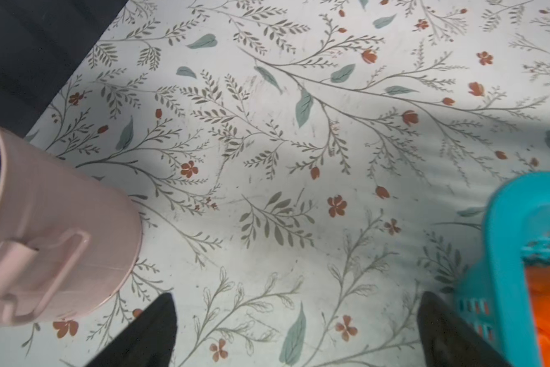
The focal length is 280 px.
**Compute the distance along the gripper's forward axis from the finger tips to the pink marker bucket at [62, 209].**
5.1 centimeters.

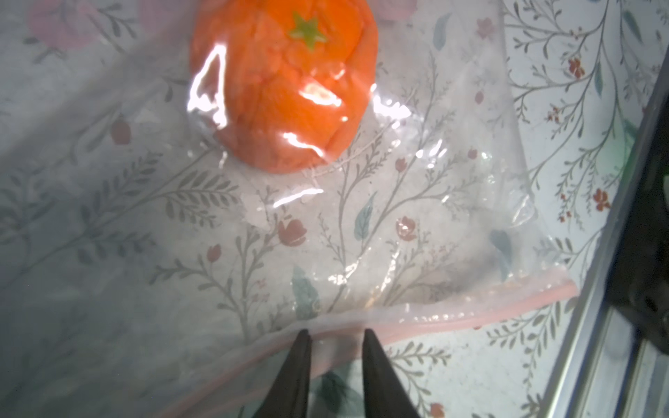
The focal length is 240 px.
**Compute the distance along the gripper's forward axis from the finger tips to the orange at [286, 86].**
2.3 centimeters.

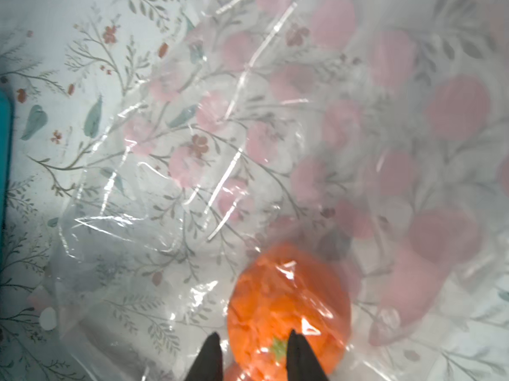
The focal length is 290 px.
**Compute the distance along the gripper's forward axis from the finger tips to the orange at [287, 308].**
3.9 centimeters.

